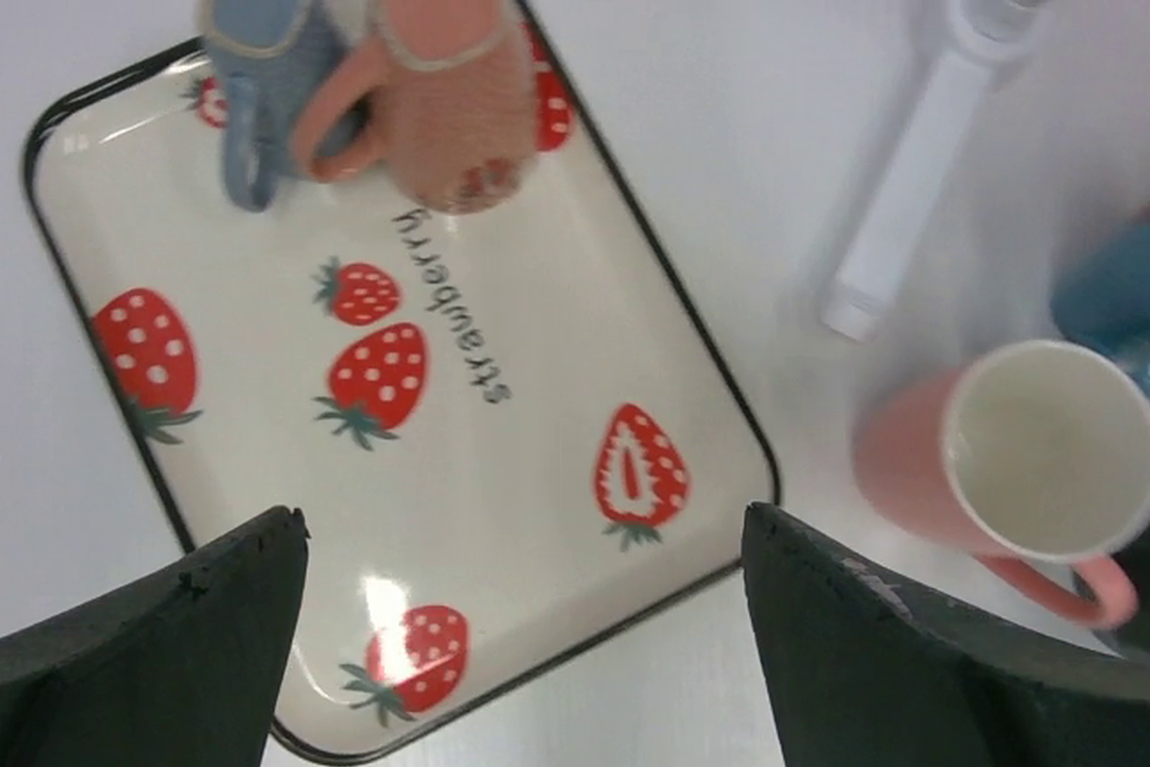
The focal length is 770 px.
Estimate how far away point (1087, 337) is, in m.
0.362
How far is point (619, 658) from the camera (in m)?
0.362
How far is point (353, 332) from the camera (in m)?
0.376
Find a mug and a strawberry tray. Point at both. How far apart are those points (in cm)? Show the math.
Mug: at (1012, 452), depth: about 35.1 cm
Strawberry tray: at (443, 379), depth: about 37.4 cm
Difference across the image: about 26.8 cm
Depth difference = 37.4 - 35.1 = 2.3 cm
Total distance = sqrt(difference across the image^2 + depth difference^2) = sqrt(26.8^2 + 2.3^2) = 26.9 cm
